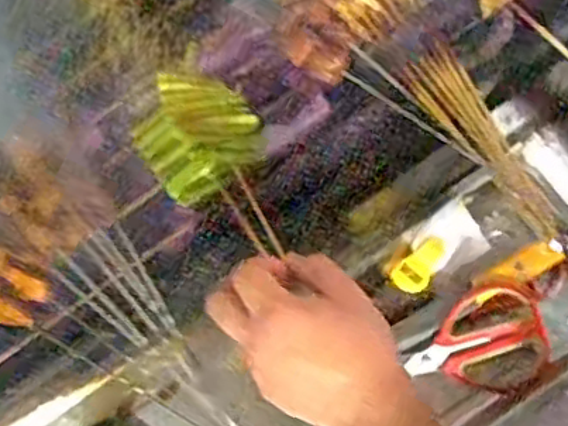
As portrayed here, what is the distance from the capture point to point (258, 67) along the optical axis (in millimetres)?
664

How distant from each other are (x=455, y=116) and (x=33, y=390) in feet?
1.24

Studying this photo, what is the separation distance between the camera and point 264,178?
0.66 m

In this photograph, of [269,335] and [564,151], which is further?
[564,151]

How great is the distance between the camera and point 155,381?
0.59 meters

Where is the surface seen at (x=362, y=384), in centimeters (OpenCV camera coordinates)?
(4.9, 10.5, 49.5)

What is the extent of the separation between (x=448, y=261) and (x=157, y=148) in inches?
12.70

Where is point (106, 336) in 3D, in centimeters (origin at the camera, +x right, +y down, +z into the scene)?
(-12.5, 8.9, 59.4)

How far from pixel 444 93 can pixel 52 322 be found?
12.97 inches

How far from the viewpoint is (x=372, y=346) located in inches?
19.95

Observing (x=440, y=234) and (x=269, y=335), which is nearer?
(x=269, y=335)

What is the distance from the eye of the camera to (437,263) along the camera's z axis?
78.3 cm

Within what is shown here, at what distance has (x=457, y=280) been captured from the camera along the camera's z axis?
2.595ft

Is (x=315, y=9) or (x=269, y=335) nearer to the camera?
(x=269, y=335)

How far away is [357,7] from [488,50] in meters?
0.12

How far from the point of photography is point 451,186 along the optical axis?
0.77 metres

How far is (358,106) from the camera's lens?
2.210ft

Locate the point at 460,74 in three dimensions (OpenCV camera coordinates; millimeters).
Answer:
(132, -102, 615)

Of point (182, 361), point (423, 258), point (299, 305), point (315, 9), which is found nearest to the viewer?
point (299, 305)

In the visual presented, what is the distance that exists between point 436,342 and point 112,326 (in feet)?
1.01

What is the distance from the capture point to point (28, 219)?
0.60 metres

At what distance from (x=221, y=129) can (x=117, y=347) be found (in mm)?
172

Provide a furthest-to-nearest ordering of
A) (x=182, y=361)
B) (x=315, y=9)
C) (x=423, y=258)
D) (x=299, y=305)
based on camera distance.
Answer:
(x=423, y=258) > (x=315, y=9) > (x=182, y=361) > (x=299, y=305)
